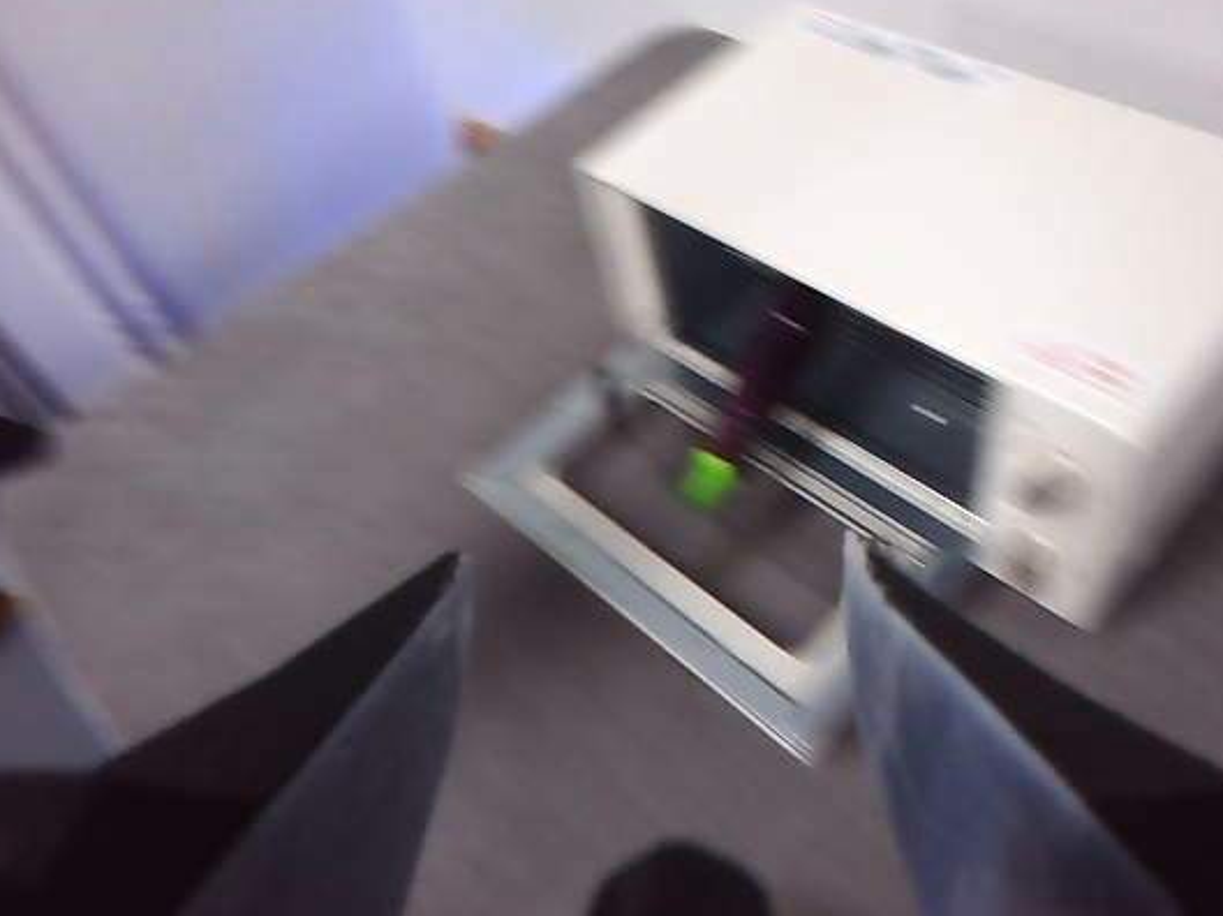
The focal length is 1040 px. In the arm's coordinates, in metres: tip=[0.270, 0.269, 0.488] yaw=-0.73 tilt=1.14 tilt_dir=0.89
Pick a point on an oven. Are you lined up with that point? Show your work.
Oven: pixel (995, 264)
Where the gripper would land if lowered straight down: below the image
Offset right in the image ≈ 0.138 m
Offset up in the image ≈ 0.322 m
Image right, in the arm's axes = (cos(yaw), sin(yaw)) = (cos(-0.73), sin(-0.73)) = (0.745, -0.667)
Image up, in the arm's axes = (-sin(yaw), cos(yaw)) = (0.667, 0.745)
Move = offset right * image right + offset up * image up = 0.138 * (0.745, -0.667) + 0.322 * (0.667, 0.745) = (0.318, 0.148) m
Target = tip + move = (0.270, 0.269) + (0.318, 0.148) = (0.588, 0.417) m
Length of the move = sqrt(0.318^2 + 0.148^2) = 0.351 m
Lined up (within 0.02 m)? 0.351 >= 0.02, so no
